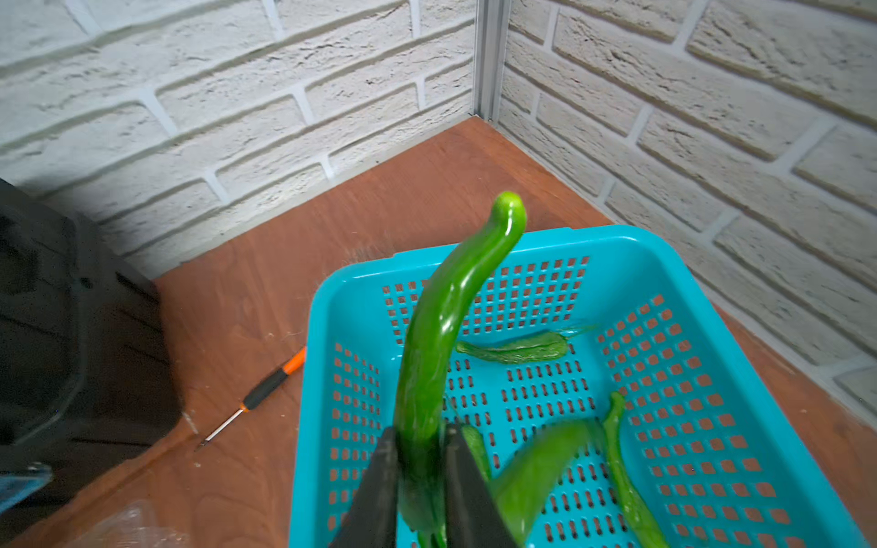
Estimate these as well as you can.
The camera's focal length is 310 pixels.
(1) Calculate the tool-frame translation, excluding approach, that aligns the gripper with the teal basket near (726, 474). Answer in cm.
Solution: Move the gripper 18.3 centimetres to the right and 10.1 centimetres down.
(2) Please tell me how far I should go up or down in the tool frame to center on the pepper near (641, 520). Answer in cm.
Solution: The TCP, moving up or down in the end effector's frame to center on the pepper near (641, 520), needs to go 16.3 centimetres down.
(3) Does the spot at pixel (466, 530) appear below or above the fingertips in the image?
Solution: In the image, the spot at pixel (466, 530) is below the fingertips.
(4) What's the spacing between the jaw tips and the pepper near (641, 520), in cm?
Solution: 23.2 centimetres.
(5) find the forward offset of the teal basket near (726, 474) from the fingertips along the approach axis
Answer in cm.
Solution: That'd be 5.6 centimetres.
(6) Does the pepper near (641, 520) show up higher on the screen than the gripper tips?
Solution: No.
